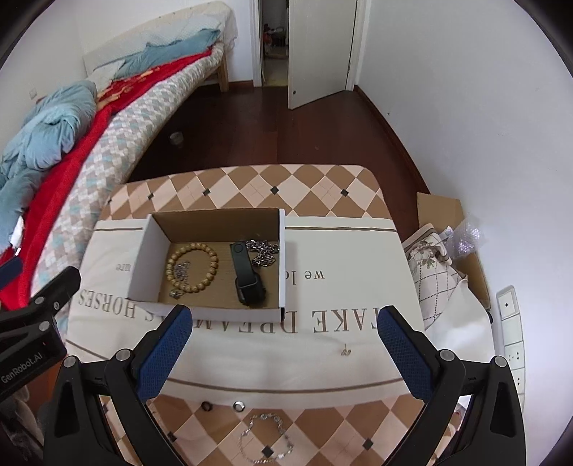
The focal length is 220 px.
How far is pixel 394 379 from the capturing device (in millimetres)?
211

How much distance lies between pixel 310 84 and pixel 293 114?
0.991 ft

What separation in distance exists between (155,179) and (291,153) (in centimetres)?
86.9

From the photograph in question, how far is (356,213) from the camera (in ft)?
1.150

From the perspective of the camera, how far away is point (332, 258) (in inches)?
12.02

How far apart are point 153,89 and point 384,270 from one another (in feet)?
3.540

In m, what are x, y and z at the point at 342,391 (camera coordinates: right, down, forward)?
(0.066, 0.184, 0.207)

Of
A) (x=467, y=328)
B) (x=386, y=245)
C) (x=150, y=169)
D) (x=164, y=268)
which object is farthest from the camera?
(x=150, y=169)

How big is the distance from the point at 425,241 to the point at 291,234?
19.54 inches

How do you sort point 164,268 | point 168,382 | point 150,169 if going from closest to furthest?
1. point 168,382
2. point 164,268
3. point 150,169

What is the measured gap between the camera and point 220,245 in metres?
0.312

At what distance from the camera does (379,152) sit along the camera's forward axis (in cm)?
120.0

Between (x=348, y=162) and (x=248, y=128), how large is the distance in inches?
26.24

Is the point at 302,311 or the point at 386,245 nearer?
the point at 302,311

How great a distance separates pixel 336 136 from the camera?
1.268m

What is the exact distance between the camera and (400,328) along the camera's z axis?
8.2cm

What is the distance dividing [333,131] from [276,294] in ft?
4.243

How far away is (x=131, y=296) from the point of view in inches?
7.85

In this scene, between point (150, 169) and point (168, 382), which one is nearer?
point (168, 382)

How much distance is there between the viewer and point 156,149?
1215 millimetres

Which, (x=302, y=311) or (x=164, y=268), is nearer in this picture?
(x=302, y=311)

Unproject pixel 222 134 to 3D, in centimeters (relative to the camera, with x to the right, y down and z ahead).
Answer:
(-39.8, -62.5, 126.8)

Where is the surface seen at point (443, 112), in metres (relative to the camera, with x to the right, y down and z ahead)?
(0.700, -0.545, 0.700)
